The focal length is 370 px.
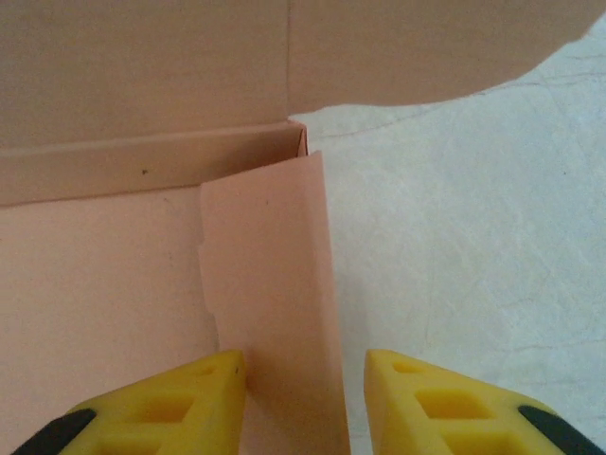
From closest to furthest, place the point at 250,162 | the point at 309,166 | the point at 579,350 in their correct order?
the point at 309,166 < the point at 250,162 < the point at 579,350

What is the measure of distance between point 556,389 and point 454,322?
0.147ft

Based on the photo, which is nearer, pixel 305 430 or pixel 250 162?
pixel 305 430

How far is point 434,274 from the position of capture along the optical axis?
12.4 cm

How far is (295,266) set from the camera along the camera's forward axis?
0.254 ft

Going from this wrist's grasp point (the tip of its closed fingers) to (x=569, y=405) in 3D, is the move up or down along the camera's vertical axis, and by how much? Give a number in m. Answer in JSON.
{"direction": "down", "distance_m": 0.027}

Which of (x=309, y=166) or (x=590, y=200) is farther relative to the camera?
(x=590, y=200)

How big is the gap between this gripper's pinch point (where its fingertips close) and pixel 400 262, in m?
0.050

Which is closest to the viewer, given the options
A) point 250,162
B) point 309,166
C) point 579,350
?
point 309,166

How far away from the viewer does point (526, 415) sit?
6.0 cm

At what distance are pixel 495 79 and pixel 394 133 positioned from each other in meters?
0.038

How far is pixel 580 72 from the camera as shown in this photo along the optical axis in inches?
5.00

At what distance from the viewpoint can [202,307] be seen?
118 millimetres

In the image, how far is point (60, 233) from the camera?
0.114m

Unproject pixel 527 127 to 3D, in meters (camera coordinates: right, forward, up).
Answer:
(0.078, 0.126, 0.035)

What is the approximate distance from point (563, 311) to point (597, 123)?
0.217ft

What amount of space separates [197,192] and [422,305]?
3.24 inches

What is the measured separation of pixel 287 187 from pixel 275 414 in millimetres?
51

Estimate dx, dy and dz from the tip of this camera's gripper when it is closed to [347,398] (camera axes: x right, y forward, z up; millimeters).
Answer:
(15, 30, -21)

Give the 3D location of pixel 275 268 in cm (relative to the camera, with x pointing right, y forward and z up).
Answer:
(-0.5, 8.0, -0.9)

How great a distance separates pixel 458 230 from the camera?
0.408 feet

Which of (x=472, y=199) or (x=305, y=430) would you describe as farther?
(x=472, y=199)

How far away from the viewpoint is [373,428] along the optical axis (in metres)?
0.086

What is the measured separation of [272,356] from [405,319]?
0.190 ft

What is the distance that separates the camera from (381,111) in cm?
12.1

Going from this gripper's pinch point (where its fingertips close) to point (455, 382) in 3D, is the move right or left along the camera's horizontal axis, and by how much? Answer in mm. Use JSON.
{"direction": "right", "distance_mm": 29}

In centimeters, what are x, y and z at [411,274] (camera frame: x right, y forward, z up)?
(3.7, 12.3, -1.5)
